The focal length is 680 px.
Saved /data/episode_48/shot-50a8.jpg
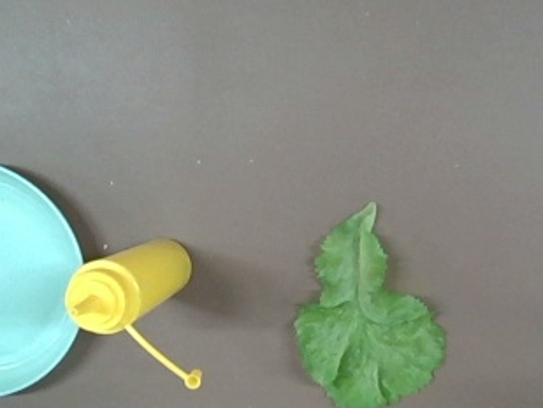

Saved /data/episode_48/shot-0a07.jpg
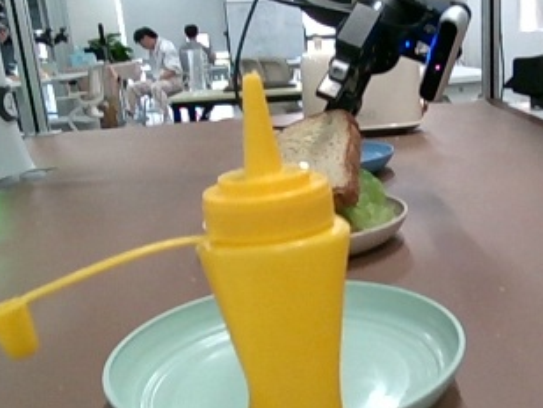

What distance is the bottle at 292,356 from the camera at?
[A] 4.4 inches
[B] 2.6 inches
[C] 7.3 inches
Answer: C
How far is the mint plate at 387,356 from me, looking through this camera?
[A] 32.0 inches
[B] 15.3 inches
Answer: B
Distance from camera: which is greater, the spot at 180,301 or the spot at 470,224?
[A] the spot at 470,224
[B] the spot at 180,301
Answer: A
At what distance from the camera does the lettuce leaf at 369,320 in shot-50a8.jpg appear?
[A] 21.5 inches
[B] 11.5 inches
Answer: A
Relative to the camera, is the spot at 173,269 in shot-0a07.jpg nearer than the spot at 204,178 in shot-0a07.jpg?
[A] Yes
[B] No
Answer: A
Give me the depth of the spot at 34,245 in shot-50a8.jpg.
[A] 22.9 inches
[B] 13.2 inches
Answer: A
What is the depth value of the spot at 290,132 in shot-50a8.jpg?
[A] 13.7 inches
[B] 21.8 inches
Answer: B
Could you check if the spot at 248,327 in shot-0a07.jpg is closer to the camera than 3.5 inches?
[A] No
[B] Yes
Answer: A
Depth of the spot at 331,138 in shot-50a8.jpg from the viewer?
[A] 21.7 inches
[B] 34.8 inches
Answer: A
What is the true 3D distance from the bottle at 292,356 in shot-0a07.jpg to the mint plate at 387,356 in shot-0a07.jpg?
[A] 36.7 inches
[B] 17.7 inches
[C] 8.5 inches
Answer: C
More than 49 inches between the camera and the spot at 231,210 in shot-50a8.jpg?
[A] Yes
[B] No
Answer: B
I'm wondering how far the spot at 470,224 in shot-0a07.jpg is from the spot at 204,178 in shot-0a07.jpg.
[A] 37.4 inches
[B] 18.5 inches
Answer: B
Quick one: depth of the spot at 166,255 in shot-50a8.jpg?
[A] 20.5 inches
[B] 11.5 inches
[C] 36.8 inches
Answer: A
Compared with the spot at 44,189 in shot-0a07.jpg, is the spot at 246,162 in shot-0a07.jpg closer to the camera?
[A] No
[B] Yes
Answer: B
